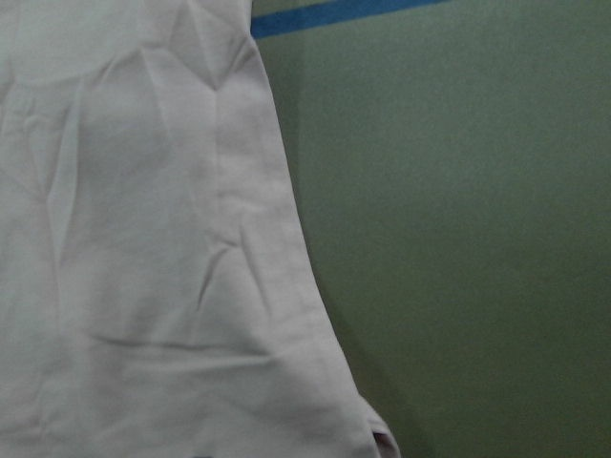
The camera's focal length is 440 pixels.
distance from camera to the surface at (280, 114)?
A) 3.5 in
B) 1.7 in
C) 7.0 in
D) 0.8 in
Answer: C)
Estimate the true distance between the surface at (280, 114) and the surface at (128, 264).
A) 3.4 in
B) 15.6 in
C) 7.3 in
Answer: A)
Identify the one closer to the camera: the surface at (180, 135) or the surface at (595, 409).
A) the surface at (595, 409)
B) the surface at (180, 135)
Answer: A)
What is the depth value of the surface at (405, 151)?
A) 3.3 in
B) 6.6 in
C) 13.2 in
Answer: B)
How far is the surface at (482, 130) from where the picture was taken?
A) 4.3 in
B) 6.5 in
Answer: B)
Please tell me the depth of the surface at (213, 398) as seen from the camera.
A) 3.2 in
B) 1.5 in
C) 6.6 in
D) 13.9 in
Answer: C)
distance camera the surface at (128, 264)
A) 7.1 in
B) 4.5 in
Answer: A)
